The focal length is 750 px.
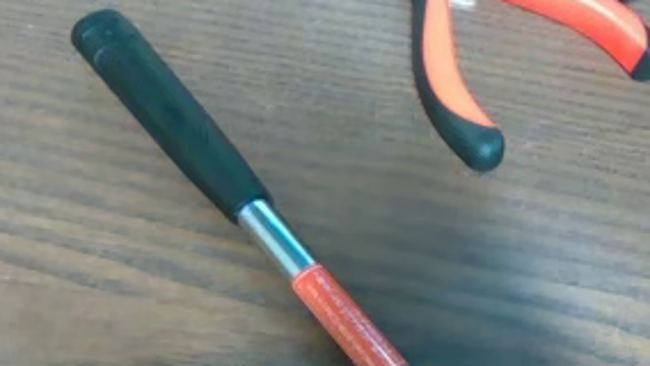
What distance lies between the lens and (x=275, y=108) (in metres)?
0.226

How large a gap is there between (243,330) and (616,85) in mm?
140

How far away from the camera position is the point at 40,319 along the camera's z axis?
0.191 metres

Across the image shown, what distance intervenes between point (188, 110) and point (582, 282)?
12.0 centimetres

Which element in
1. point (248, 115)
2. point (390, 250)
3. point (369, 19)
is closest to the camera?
point (390, 250)

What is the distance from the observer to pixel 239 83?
230 millimetres

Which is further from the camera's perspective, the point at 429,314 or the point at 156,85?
the point at 156,85

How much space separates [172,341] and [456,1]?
143 millimetres

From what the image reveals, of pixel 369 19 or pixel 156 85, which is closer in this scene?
pixel 156 85

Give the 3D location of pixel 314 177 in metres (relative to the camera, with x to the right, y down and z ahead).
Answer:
(-0.002, -0.001, 0.214)

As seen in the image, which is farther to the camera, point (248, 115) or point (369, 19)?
point (369, 19)

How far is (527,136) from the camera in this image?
22.3 cm

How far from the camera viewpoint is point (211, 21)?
24.2 cm

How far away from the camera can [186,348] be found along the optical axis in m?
0.187

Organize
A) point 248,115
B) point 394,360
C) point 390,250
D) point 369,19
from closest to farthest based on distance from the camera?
point 394,360 < point 390,250 < point 248,115 < point 369,19

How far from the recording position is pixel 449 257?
7.93 inches

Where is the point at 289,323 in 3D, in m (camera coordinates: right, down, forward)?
(-0.009, 0.037, 0.191)

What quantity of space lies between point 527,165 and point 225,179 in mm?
88

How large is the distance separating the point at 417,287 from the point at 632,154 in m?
0.081

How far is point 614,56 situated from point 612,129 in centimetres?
2.8

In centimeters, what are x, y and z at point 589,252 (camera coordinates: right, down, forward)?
(7.5, 2.0, 20.3)

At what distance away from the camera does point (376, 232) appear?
8.07 inches

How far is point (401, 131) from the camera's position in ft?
0.731
